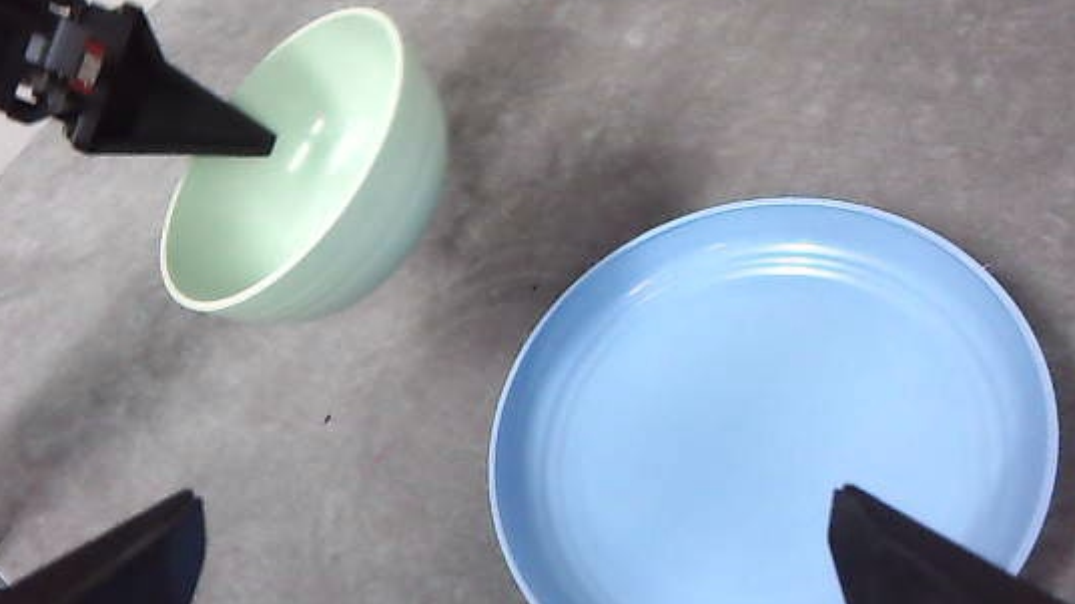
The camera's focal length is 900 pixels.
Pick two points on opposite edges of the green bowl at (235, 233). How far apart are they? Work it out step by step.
True span ~ 12.2 cm
Edges: (230, 318), (404, 44)
Span in pixels = sqrt((404 - 230)**2 + (318 - 44)**2) = 325 px
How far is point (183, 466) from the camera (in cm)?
47.3
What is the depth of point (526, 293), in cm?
44.0
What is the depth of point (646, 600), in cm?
32.7
